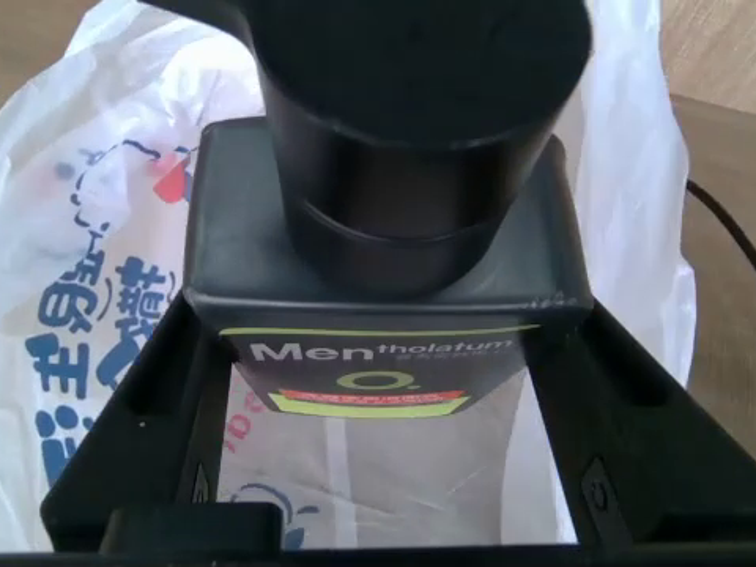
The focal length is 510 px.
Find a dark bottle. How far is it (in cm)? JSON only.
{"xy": [383, 244], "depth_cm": 6.2}
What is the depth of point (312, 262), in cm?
7.6
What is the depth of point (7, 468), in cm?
15.4
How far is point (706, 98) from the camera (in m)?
0.292
